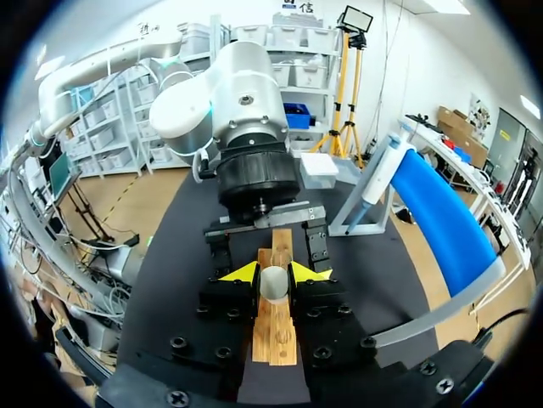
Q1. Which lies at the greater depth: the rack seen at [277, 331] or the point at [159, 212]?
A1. point at [159, 212]

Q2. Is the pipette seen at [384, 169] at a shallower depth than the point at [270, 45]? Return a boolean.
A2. true

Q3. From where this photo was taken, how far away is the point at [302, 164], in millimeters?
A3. 592

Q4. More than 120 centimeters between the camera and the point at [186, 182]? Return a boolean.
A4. false

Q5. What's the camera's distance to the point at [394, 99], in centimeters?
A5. 184.3

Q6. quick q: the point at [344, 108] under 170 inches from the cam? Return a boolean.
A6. true

